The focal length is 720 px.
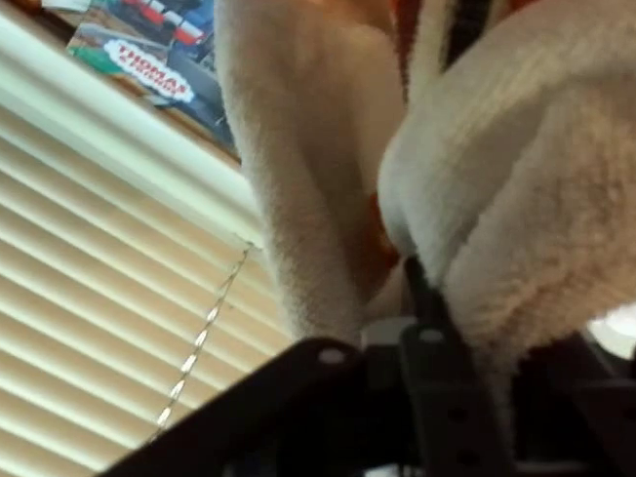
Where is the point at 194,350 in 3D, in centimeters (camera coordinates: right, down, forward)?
(-8.5, 7.7, 49.9)

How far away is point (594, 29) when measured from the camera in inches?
4.87

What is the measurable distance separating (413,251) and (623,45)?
61mm

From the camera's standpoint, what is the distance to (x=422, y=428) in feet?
0.313

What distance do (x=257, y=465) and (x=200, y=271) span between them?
16.59 inches

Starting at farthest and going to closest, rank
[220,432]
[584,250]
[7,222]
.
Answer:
[7,222] > [584,250] > [220,432]

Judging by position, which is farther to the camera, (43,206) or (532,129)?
(43,206)

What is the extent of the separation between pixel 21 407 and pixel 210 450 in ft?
1.231

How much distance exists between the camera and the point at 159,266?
497 millimetres

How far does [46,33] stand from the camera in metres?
0.436

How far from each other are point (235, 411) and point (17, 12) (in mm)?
398

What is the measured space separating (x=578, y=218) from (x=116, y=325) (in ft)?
1.303

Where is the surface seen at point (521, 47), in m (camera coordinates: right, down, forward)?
(0.037, -0.035, 0.130)

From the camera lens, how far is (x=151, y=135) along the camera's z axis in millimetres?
481

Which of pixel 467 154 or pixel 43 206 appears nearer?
pixel 467 154

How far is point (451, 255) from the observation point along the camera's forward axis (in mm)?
141

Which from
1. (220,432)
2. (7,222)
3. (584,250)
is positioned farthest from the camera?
(7,222)

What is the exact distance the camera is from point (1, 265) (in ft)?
1.450

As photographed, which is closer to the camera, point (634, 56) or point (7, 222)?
point (634, 56)

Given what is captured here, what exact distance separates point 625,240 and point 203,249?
0.421m

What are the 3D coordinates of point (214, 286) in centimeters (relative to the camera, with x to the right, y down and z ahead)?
(-7.5, 3.4, 51.8)

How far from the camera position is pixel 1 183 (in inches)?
17.79

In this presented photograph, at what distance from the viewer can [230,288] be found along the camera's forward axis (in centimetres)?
52.7
